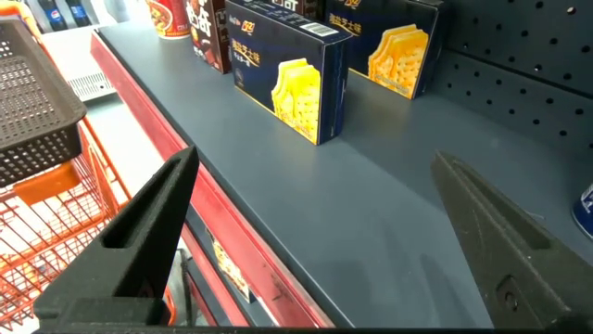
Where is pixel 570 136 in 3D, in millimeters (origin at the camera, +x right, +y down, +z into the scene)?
(254, -27, 277)

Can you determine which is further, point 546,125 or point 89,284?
point 546,125

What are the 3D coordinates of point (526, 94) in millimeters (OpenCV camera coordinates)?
(222, -69, 288)

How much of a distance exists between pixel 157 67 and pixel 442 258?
1.457 ft

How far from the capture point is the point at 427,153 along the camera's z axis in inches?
11.66

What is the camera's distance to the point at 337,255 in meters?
0.22

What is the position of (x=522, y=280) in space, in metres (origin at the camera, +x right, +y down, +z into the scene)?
(0.055, 0.028, 0.073)

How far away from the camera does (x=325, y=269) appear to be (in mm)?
213

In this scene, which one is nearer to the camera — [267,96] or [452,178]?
[452,178]

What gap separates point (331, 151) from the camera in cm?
30.3

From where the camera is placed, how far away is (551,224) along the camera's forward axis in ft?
0.76

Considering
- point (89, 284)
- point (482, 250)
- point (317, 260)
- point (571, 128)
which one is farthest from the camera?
point (571, 128)

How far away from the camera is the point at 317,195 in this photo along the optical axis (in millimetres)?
263

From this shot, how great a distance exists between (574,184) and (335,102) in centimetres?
21.8

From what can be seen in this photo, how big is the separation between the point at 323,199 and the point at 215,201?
9.7 cm

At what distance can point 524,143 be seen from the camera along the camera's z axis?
0.30 meters

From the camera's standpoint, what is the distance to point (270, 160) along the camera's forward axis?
29.7cm

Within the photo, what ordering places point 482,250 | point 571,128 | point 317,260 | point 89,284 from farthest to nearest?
point 571,128
point 317,260
point 482,250
point 89,284

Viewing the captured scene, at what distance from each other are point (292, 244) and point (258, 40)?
212 mm

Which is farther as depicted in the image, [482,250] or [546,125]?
[546,125]

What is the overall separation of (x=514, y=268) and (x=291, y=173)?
0.713ft

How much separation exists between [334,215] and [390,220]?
4.4 centimetres

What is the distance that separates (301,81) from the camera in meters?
0.29
